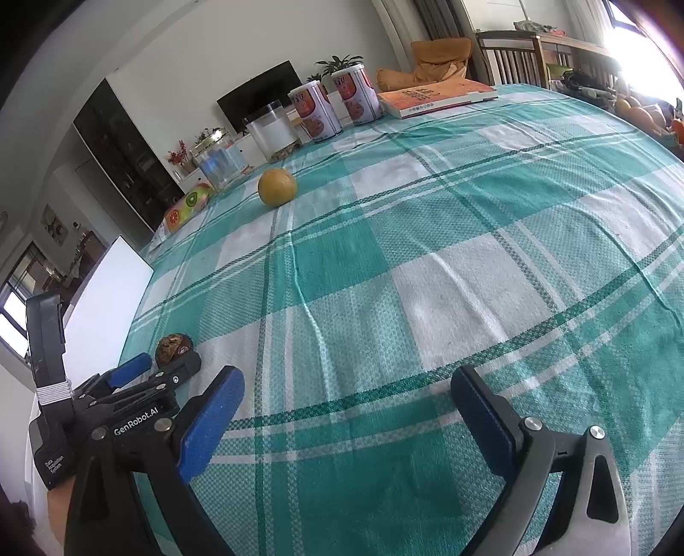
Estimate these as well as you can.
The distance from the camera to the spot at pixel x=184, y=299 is 26.6 centimetres.
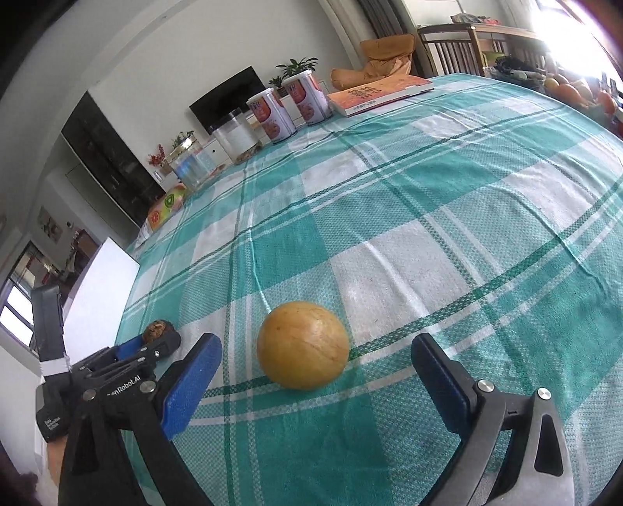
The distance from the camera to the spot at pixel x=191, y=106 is 205.4 centimetres.
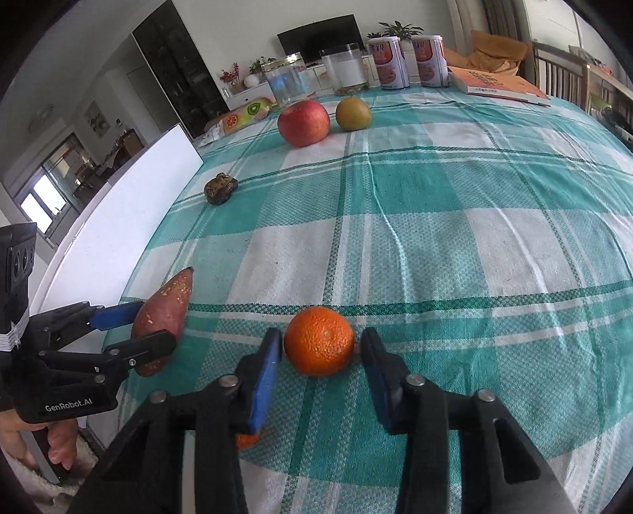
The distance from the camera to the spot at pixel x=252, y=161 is 31.3 centimetres.
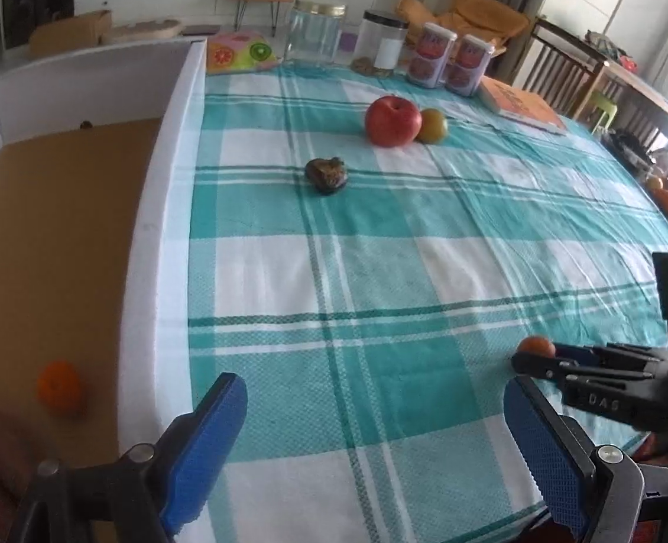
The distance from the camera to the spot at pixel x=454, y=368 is 25.1 centimetres.
